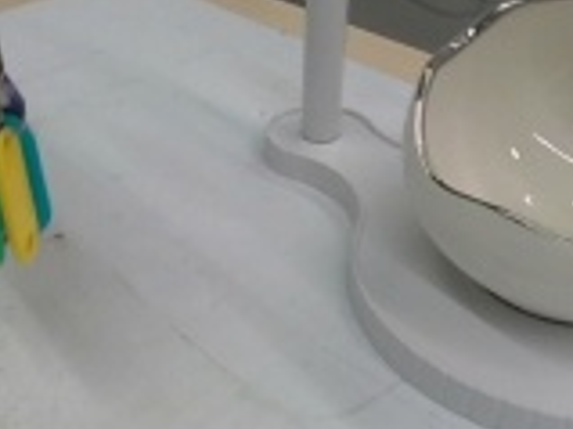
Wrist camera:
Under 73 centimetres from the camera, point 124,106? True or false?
true
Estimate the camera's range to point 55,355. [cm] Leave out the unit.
30.1
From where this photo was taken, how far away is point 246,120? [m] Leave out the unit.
0.464
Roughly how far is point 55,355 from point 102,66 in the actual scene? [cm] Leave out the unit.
28.0
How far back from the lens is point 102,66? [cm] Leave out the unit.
53.1
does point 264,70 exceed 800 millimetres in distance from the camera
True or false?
false
